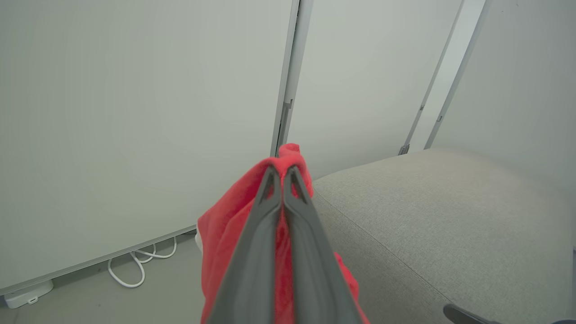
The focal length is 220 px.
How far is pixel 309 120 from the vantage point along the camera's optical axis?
885 millimetres

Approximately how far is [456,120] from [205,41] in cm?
142.5

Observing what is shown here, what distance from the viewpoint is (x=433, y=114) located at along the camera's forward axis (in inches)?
54.79

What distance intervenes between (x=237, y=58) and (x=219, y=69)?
6.1cm

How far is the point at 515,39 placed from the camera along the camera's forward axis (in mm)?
996

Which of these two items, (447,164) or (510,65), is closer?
(447,164)

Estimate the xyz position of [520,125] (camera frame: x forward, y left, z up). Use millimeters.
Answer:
(1028, -1142, 152)

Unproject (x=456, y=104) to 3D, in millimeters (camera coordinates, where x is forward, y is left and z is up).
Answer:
(1274, -993, 305)

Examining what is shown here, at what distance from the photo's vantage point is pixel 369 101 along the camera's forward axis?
1.056 metres

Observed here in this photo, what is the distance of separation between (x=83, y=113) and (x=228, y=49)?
14.07 inches

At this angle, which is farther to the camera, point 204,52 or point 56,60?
point 204,52

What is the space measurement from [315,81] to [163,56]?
1.648 ft

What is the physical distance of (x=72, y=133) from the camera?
44.4 centimetres

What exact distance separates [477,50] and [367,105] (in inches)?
28.28

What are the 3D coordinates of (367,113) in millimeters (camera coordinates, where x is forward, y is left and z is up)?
(1098, -398, 215)

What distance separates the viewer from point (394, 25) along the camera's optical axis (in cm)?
91.6

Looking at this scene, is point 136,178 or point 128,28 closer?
point 128,28

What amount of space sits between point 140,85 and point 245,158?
1.224ft

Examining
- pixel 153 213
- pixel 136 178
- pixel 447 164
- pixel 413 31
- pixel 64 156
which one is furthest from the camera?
pixel 413 31

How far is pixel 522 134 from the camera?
1.024 meters

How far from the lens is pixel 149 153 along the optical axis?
1.838 ft

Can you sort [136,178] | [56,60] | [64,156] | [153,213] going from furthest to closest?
[153,213]
[136,178]
[64,156]
[56,60]

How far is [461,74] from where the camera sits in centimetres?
122.8
